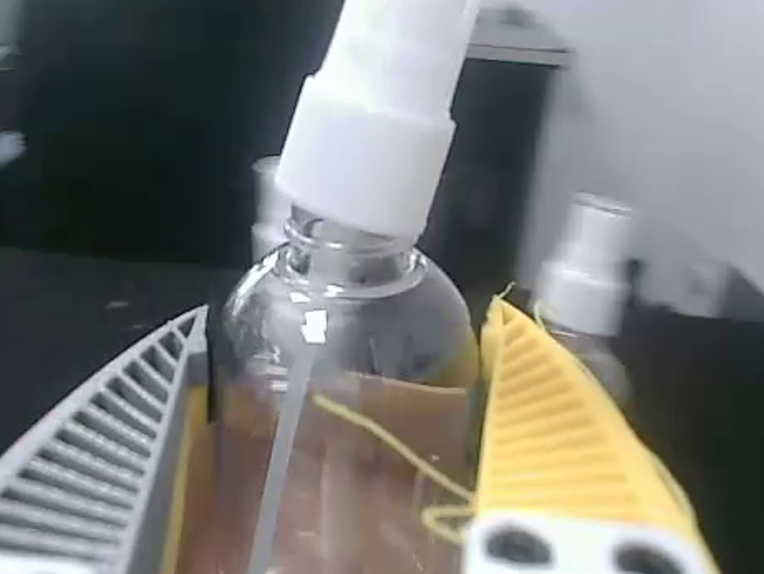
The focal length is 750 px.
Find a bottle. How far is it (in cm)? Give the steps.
Position in the image: (582, 289)
Edge pixels: (536, 298), (625, 299)
Span in the image = √((625 - 536)² + (299 - 298)²) = 89 px
Physical span ≈ 2.7 cm
Distance from the camera = focal length × physical span / span in the image = 750 × 2.7 / 89 = 22.8 cm
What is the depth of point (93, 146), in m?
0.627
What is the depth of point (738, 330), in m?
0.498
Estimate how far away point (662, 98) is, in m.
1.610
